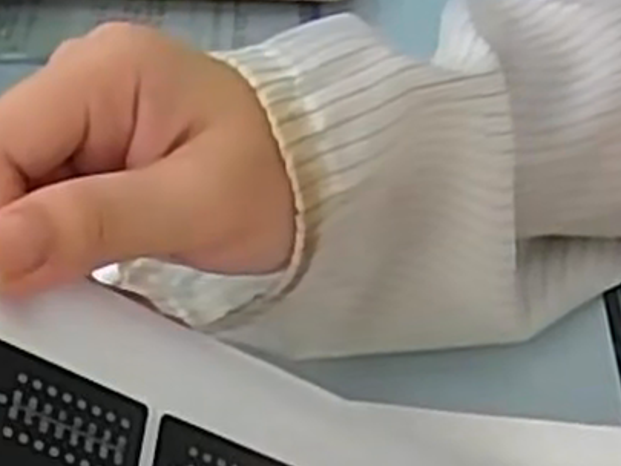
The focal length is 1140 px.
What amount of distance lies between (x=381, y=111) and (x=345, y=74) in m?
0.012

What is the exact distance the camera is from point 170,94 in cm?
26.2

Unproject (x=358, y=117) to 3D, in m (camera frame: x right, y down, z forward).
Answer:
(0.011, -0.028, 0.278)

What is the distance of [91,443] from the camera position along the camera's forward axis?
0.772 ft

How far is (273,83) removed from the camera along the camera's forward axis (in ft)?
0.900

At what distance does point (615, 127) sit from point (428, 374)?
0.093 metres

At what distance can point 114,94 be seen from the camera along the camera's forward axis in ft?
0.845

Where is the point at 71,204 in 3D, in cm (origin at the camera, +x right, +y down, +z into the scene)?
(-5.2, -0.6, 24.4)

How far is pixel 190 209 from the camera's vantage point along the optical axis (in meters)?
0.257

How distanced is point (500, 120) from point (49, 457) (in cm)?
14.4

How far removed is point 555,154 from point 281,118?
0.364 ft

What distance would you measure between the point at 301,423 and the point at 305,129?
6.9 centimetres

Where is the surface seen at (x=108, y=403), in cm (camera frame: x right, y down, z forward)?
(-4.3, 3.6, 24.2)

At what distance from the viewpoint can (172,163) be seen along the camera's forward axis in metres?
0.260

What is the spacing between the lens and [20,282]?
9.31 inches

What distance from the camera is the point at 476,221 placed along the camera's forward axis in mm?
323

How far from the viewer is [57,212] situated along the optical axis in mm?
243
